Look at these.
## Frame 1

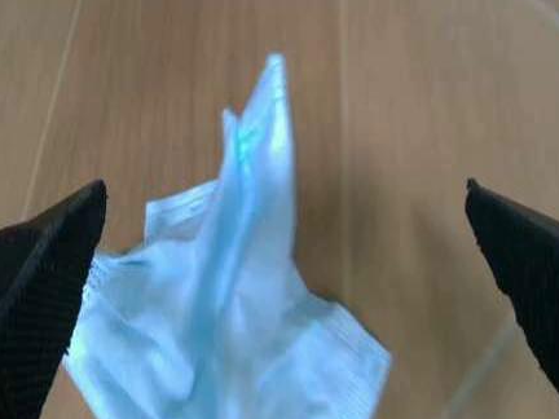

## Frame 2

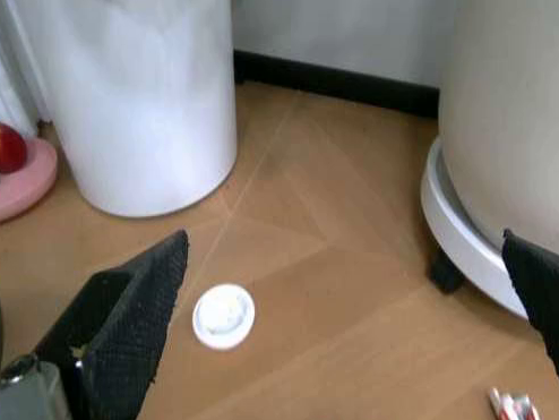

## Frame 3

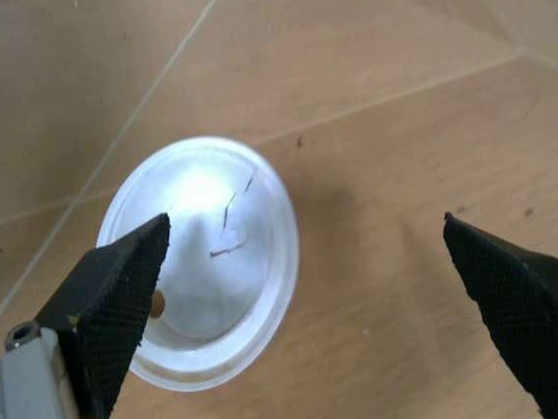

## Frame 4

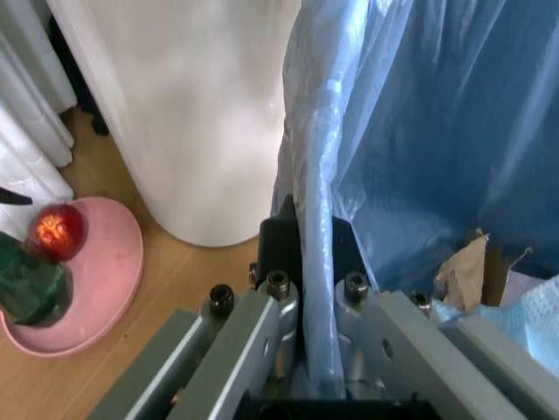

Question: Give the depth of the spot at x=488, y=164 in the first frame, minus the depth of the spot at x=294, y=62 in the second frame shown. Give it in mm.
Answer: -835 millimetres.

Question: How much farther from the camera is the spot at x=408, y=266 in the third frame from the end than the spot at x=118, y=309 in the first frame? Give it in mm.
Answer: 470 millimetres.

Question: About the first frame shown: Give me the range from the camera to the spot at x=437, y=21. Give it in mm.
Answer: About 212 millimetres.

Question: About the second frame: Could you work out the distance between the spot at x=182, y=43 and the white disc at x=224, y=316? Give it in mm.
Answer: About 330 millimetres.

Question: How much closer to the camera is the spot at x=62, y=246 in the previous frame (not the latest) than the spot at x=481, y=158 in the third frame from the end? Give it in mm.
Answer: 313 millimetres.

